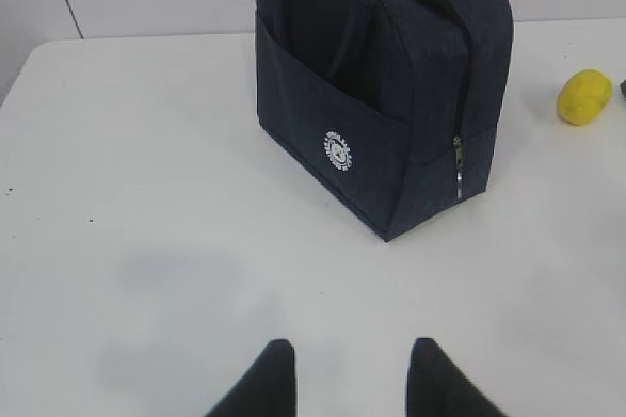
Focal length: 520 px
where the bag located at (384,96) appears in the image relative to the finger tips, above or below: above
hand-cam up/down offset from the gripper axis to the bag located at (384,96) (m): 0.035 up
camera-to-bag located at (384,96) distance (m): 0.356
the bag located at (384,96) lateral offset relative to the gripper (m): 0.025 to the right
